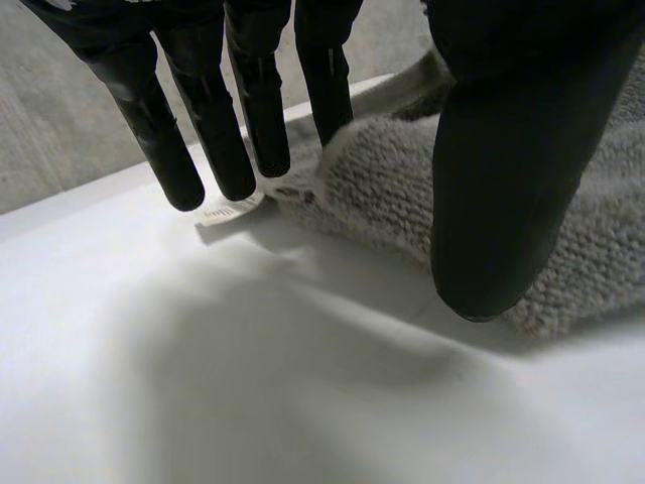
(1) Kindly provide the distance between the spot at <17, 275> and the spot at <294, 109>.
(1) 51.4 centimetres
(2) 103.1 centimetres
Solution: (1) 51.4 centimetres
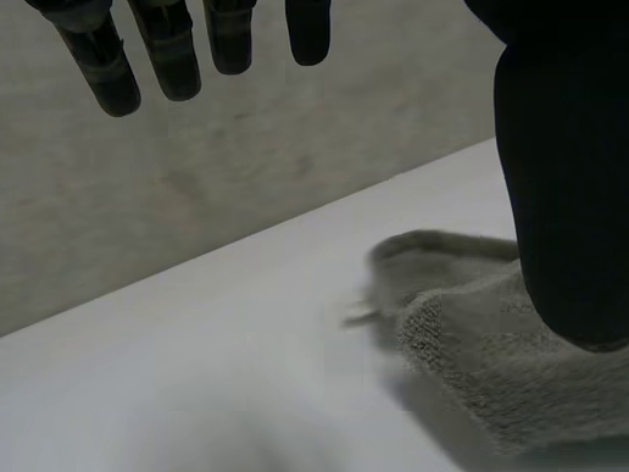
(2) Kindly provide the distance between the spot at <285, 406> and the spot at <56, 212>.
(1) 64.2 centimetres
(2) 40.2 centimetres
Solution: (2) 40.2 centimetres
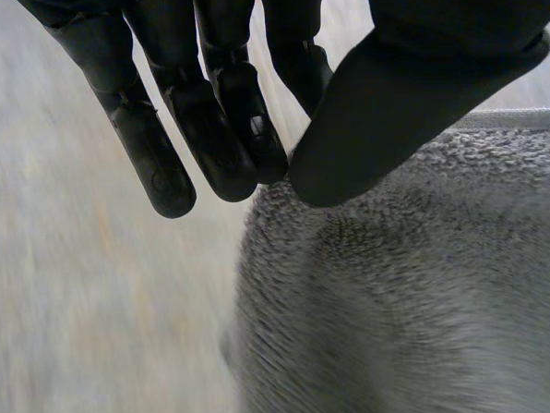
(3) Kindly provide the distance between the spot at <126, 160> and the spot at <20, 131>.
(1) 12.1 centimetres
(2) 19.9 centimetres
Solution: (2) 19.9 centimetres
